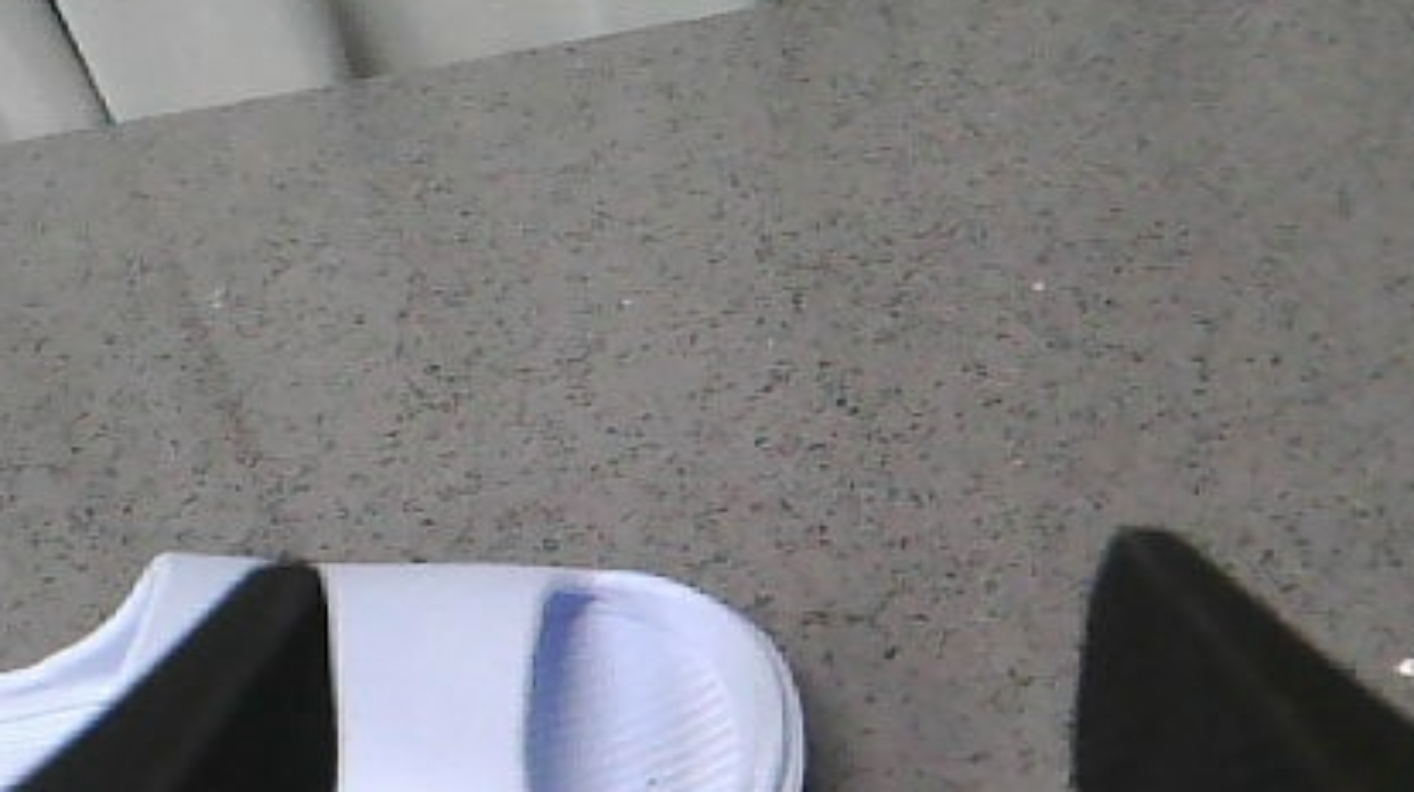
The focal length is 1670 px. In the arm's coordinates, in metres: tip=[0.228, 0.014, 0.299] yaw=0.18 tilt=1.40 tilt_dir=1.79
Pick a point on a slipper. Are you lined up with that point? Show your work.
Slipper: pixel (568, 745)
Going straight down, the gripper lands: below the picture
Error right in the picture ≈ -0.065 m
Error up in the picture ≈ 0.142 m
Picture right, in the arm's axes = (cos(yaw), sin(yaw)) = (cos(0.18), sin(0.18)) = (0.984, 0.179)
Picture up, in the arm's axes = (-sin(yaw), cos(yaw)) = (-0.179, 0.984)
Move = error right × picture right + error up × picture up = -0.065 × (0.984, 0.179) + 0.142 × (-0.179, 0.984) = (-0.089, 0.128) m
New position = tip + move = (0.228, 0.014) + (-0.089, 0.128) = (0.139, 0.142) m
Length of the move = √((-0.089)² + 0.128²) = 0.156 m
Lined up (within 0.02 m)? 0.156 ≥ 0.02, so no
